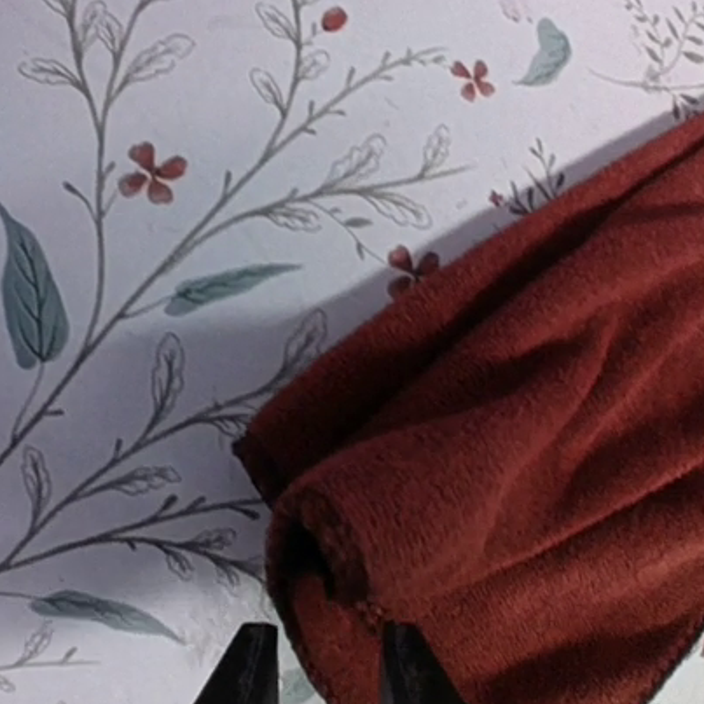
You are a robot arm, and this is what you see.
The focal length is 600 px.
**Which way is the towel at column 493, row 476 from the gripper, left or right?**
Right

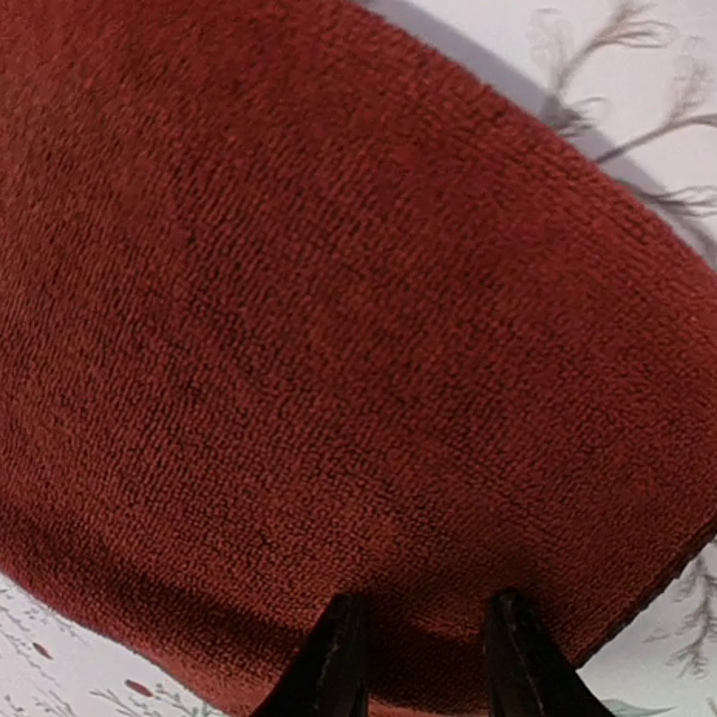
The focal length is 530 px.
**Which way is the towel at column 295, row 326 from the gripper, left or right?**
Left

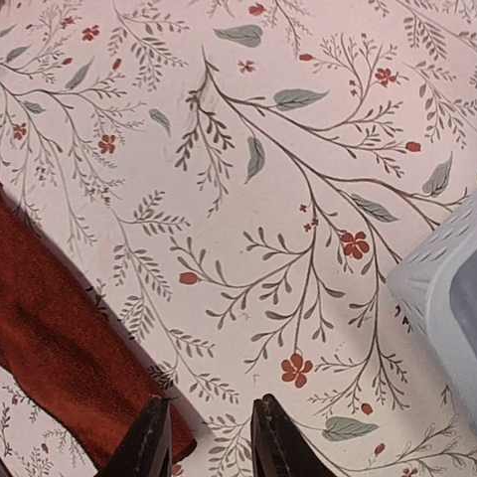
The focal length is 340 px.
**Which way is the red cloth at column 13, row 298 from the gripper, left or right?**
Left

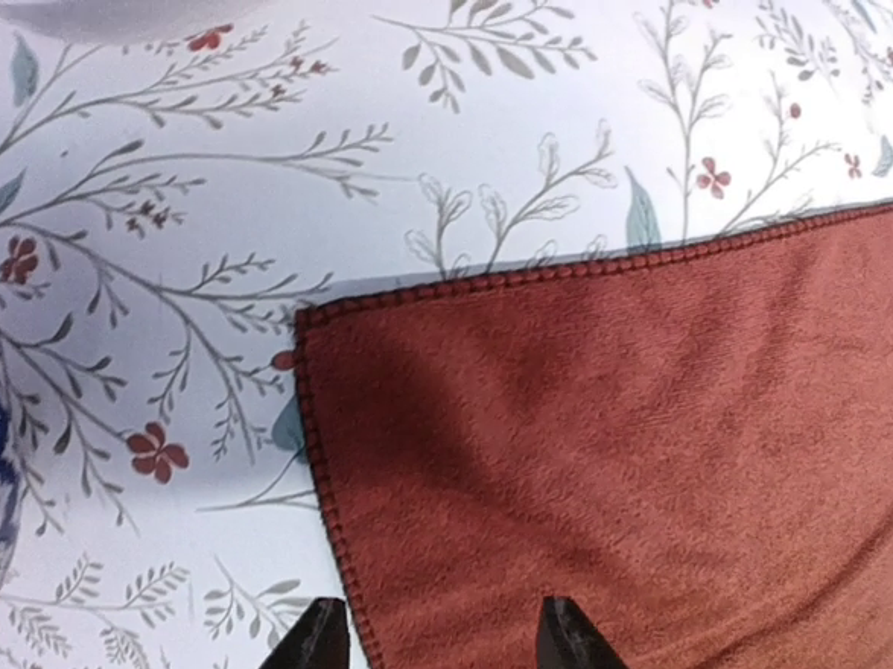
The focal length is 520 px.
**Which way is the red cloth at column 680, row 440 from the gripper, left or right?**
Right

